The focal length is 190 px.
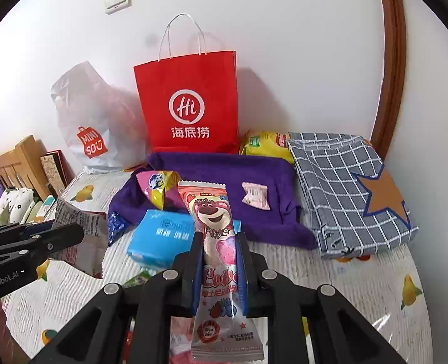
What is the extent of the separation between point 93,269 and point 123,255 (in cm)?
16.2

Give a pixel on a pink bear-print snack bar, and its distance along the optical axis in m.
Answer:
[217, 245], 0.107 m

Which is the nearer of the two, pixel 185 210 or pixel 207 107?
pixel 185 210

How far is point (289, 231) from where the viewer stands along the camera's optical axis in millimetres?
285

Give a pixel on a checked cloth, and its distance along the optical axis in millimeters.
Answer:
[346,191], 357 millimeters

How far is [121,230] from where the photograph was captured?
32.0cm

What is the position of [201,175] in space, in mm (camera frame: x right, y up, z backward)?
(-52, 16, -454)

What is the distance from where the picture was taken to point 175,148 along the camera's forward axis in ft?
1.574

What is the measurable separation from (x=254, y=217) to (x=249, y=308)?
0.285 meters

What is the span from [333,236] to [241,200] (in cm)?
19.1

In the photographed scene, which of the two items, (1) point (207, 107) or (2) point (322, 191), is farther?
(1) point (207, 107)

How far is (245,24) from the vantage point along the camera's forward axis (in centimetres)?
36.7

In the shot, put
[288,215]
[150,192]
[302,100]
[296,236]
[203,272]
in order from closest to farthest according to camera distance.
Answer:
[203,272], [296,236], [288,215], [150,192], [302,100]

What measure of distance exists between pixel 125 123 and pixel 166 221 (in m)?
0.315

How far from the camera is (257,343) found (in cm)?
6.9

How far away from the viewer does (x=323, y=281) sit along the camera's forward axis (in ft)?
0.788

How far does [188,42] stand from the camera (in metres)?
0.406

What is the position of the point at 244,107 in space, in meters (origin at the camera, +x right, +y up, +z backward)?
(0.060, 0.209, -0.512)

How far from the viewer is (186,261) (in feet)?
0.289
